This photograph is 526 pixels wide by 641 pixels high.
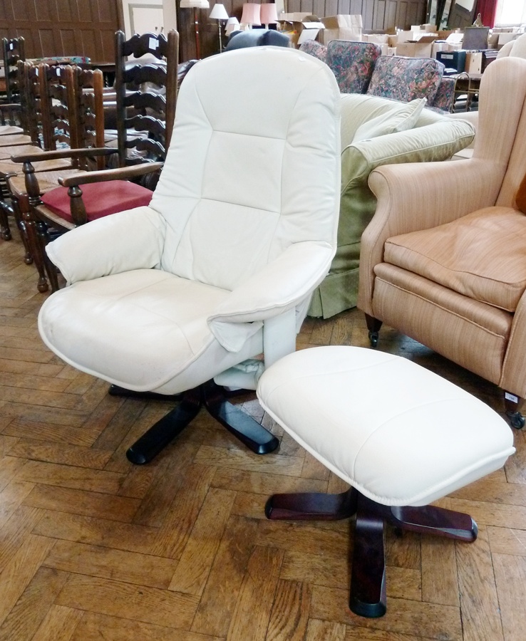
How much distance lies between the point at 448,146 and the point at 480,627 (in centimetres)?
166

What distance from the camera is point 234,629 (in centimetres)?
104

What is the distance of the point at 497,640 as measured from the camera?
39.9 inches

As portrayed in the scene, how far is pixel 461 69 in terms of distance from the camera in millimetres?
5504

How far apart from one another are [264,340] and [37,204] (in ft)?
5.05

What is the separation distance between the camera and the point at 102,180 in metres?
2.00

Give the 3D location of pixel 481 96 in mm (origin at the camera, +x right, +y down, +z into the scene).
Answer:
(832, -854, 1944)

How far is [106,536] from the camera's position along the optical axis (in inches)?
49.0

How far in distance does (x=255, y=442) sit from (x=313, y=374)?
45cm

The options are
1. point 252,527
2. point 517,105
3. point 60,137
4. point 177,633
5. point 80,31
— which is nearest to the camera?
point 177,633

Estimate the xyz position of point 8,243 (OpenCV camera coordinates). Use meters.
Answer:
(-1.50, -0.45, 3.01)

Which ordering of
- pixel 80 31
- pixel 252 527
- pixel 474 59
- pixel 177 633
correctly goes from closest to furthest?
pixel 177 633
pixel 252 527
pixel 474 59
pixel 80 31

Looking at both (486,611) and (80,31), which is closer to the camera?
(486,611)

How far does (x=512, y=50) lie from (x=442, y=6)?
928 cm

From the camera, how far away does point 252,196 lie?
4.93 ft

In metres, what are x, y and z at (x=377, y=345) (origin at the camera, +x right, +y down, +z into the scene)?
(0.45, 0.10, 1.99)

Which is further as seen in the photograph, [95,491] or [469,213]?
[469,213]

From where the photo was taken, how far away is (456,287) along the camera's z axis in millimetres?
1554

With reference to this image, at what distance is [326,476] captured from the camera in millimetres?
1412

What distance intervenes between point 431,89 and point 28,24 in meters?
5.52

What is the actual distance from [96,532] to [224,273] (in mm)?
775

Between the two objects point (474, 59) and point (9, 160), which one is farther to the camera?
point (474, 59)

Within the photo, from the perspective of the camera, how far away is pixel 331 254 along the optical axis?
4.36 ft
